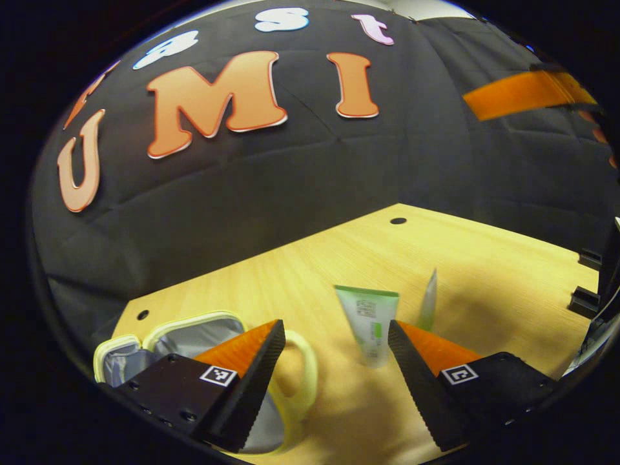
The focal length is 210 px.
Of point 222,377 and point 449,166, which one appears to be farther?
point 449,166

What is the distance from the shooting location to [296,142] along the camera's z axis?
51.3 cm

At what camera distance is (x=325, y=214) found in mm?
652

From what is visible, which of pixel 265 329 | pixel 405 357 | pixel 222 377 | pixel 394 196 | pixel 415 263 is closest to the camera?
pixel 222 377

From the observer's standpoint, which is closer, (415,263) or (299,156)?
(415,263)

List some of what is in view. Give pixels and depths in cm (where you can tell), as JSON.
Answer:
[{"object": "open suitcase", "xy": [194, 336], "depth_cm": 27.1}, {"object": "upright tube", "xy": [369, 323]}]

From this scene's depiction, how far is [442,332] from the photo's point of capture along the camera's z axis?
215 millimetres

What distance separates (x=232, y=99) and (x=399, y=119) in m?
0.543

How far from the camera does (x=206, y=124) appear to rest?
0.399m

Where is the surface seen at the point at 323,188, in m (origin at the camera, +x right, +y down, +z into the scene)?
(0.038, -0.151, 0.606)

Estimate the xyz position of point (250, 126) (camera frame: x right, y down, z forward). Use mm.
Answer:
(-161, -304, 450)

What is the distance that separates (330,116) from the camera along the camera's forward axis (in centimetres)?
50.3

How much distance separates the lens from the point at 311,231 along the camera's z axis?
657mm

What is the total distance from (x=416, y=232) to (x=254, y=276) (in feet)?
1.506

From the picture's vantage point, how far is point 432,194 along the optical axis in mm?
707

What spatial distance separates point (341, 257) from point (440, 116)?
68.8 centimetres

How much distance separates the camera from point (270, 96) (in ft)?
1.381

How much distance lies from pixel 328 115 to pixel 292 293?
0.534 meters
